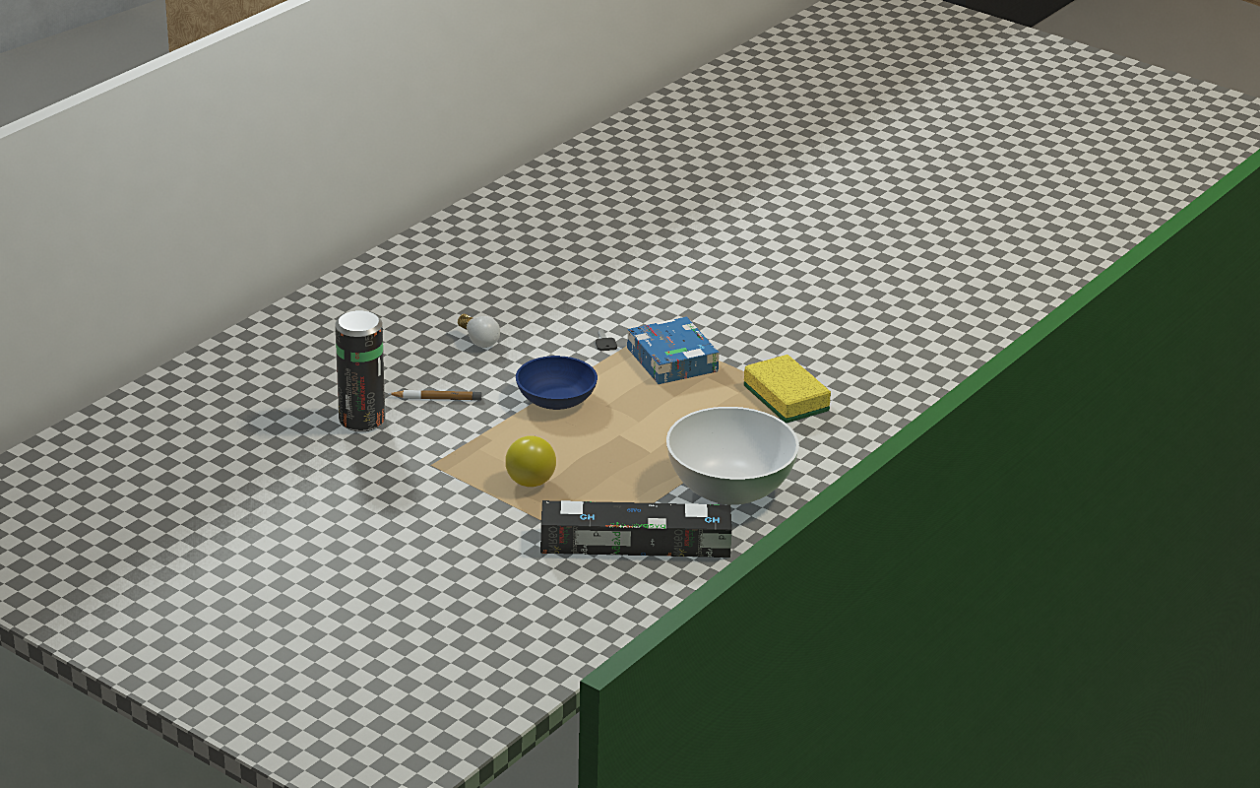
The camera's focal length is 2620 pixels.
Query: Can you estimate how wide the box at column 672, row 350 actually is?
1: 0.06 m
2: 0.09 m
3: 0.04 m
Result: 2
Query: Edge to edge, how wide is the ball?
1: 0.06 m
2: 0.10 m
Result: 1
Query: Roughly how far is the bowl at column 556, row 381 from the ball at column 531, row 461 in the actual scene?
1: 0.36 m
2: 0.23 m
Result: 2
